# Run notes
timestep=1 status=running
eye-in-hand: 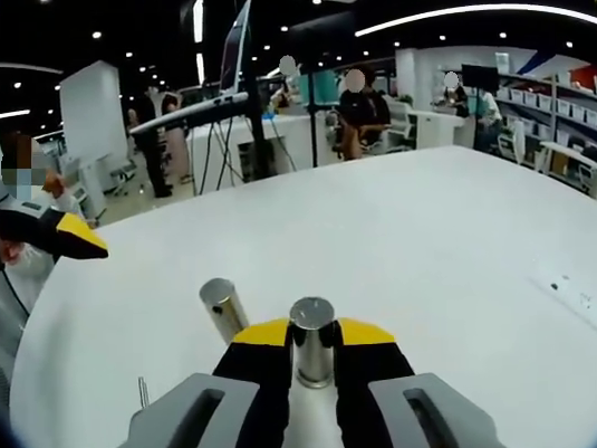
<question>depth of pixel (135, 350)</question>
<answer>approximately 14cm</answer>
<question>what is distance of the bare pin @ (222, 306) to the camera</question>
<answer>approximately 11cm</answer>
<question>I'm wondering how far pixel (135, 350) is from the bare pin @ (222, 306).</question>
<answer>approximately 12cm</answer>
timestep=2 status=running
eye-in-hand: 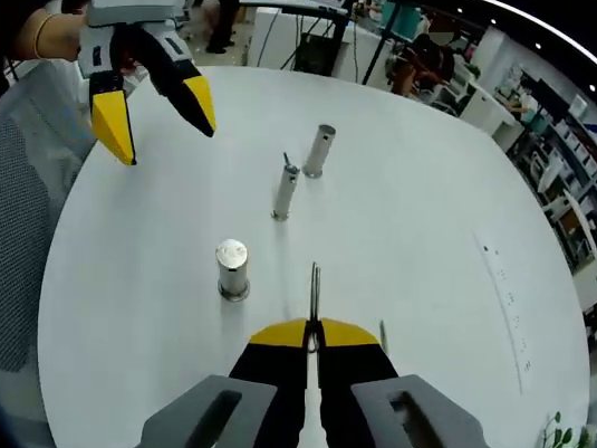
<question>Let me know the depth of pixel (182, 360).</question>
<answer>approximately 14cm</answer>
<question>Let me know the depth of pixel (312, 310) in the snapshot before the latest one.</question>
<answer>approximately 10cm</answer>
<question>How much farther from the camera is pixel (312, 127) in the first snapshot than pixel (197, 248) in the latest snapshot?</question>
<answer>141cm</answer>
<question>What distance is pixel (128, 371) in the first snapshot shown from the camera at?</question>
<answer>approximately 12cm</answer>
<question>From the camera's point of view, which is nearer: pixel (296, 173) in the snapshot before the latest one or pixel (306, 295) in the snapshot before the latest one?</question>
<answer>pixel (306, 295) in the snapshot before the latest one</answer>
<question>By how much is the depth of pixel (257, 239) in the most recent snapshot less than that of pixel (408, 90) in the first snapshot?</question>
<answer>449cm</answer>
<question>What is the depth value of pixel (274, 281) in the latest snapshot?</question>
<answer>approximately 20cm</answer>
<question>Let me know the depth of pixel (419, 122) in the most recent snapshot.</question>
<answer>approximately 48cm</answer>
